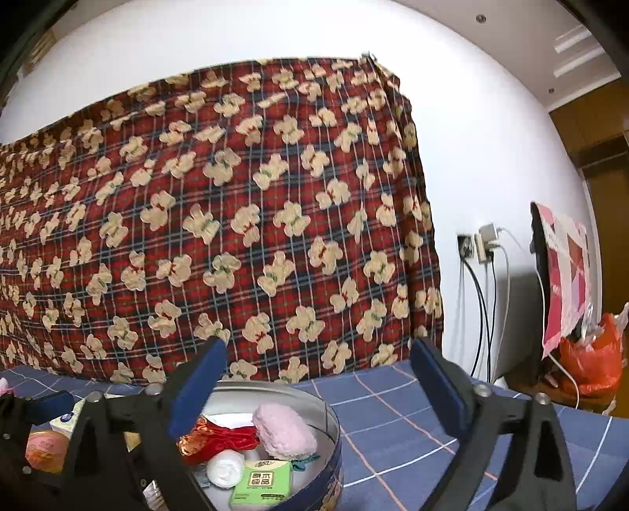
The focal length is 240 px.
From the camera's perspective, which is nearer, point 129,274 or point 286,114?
point 129,274

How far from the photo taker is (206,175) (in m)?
0.412

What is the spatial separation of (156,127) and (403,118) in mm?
626

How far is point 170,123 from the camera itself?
41.0 cm

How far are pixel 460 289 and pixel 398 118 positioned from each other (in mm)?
506

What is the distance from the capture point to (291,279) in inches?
18.58

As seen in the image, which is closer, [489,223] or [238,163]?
[238,163]

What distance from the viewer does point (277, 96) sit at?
0.471m

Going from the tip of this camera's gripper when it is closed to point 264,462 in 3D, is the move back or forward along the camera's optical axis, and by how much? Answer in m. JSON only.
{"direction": "forward", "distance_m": 0.045}

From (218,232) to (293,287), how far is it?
181mm

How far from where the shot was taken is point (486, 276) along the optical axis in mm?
621

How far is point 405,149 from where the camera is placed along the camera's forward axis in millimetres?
538

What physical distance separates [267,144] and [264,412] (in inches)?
19.26

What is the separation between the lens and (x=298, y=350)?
0.468 m

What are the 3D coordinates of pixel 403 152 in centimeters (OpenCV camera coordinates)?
(21.7, -29.6, 52.7)

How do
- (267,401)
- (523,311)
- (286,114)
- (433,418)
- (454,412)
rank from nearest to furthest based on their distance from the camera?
(454,412), (433,418), (267,401), (286,114), (523,311)

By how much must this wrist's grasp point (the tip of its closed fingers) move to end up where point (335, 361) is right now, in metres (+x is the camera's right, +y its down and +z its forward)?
(0.036, 0.154, 0.354)

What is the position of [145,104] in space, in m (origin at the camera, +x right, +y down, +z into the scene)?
(-0.431, -0.416, 0.378)

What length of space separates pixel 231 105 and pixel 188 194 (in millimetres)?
263

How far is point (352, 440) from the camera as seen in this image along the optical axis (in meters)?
0.253

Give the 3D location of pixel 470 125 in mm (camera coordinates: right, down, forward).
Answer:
(609, -578, 688)

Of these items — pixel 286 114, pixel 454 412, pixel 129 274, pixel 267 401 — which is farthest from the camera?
pixel 286 114

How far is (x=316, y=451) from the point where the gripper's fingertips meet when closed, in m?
0.194

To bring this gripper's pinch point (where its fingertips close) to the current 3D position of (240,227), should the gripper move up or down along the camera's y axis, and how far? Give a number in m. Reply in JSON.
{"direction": "up", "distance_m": 0.120}

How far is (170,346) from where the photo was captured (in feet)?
1.292

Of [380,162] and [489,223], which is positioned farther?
[489,223]

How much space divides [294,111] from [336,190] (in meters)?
0.226
